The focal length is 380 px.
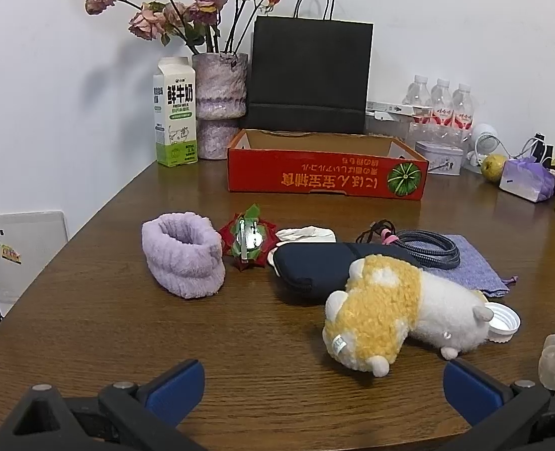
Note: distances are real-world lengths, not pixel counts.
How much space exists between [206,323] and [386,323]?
149mm

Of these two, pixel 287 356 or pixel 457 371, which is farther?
pixel 287 356

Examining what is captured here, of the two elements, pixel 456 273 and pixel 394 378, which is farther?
pixel 456 273

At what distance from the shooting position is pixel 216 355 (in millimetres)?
265

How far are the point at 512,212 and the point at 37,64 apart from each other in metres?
1.215

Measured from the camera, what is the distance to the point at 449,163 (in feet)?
2.668

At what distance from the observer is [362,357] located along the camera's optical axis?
0.223 meters

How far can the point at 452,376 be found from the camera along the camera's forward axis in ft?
0.386

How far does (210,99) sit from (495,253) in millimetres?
629

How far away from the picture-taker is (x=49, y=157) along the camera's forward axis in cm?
93.4

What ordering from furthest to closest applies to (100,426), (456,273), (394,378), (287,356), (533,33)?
(533,33) > (456,273) > (287,356) > (394,378) > (100,426)

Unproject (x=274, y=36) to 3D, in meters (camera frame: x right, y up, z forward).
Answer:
(-0.017, 0.410, 0.741)

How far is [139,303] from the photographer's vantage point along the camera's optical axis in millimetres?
324

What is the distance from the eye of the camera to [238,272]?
37.6 centimetres

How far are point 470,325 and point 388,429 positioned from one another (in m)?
0.102

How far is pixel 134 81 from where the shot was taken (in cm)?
87.0

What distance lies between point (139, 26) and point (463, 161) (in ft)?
2.783

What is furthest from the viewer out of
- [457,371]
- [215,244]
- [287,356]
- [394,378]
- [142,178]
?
[142,178]

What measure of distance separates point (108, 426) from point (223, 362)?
0.596 feet

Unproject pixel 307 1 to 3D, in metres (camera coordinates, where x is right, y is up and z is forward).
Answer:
(0.055, 0.550, 0.799)

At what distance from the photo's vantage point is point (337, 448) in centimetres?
18.8

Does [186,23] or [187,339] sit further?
[186,23]

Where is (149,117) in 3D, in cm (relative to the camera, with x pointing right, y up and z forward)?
(-33.3, 28.1, 90.7)
